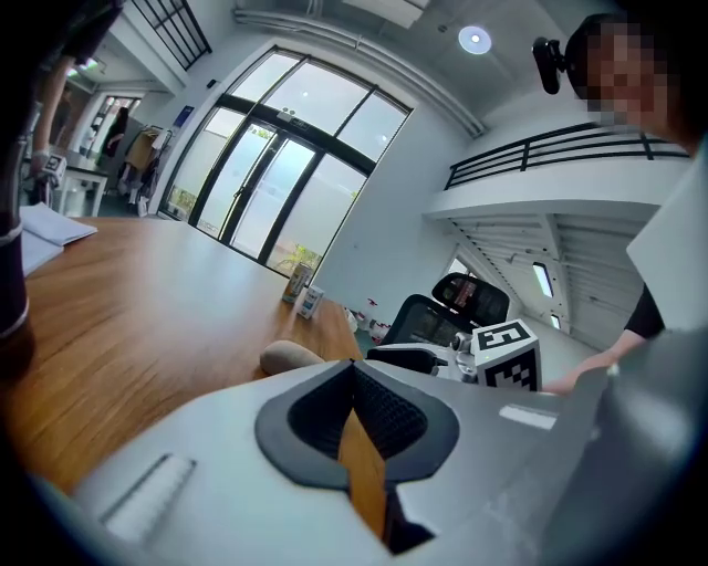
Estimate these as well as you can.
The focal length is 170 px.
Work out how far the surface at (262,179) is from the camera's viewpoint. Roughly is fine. 98 inches
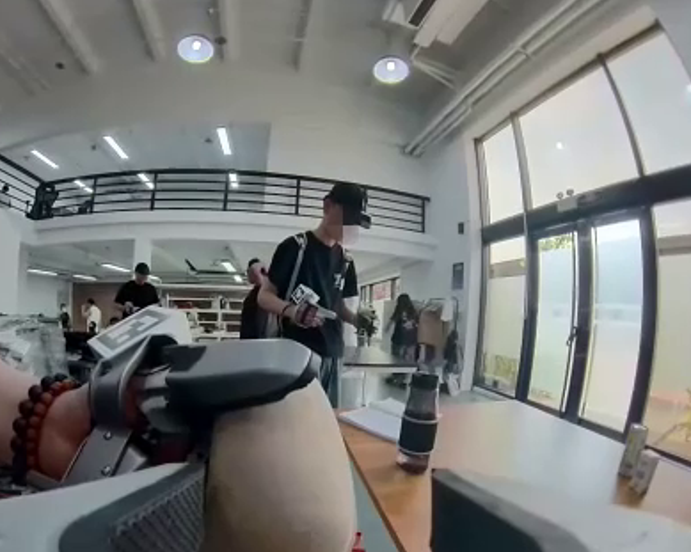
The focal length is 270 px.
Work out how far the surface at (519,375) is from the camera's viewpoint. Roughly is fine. 129 inches
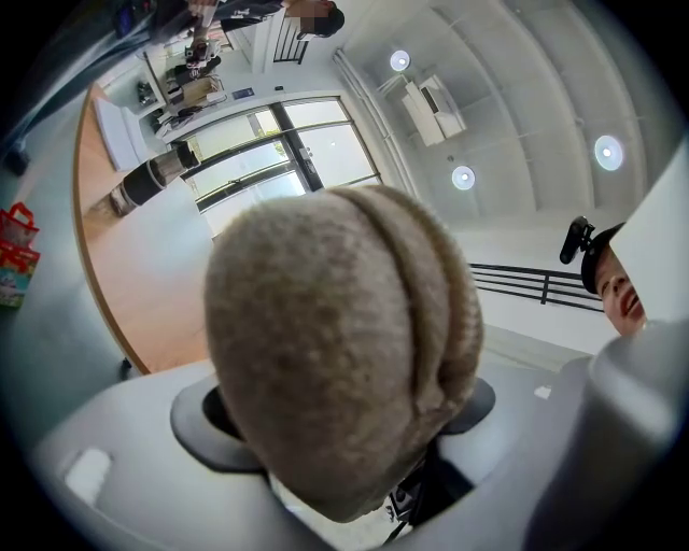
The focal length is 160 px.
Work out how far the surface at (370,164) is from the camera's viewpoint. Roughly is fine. 151 inches
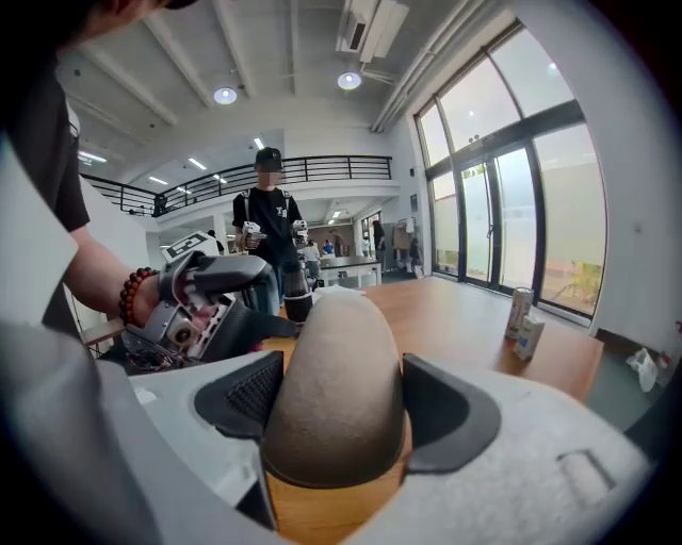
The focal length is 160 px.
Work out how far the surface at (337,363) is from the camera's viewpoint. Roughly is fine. 3 inches
